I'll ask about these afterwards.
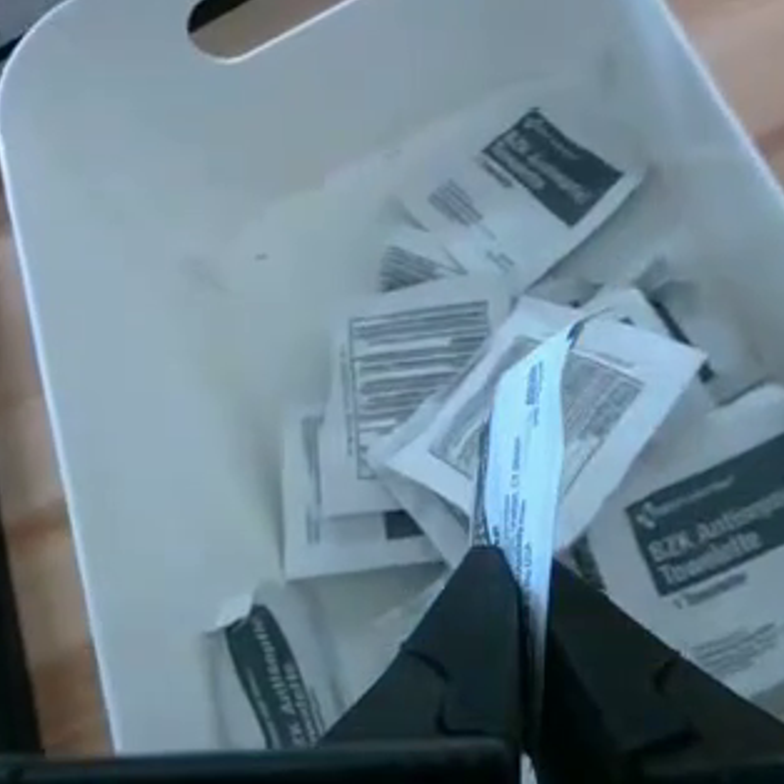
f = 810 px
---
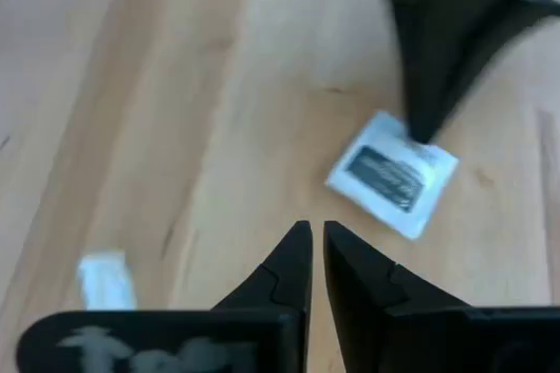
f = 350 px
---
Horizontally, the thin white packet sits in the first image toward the right.
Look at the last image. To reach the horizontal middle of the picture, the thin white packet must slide left.
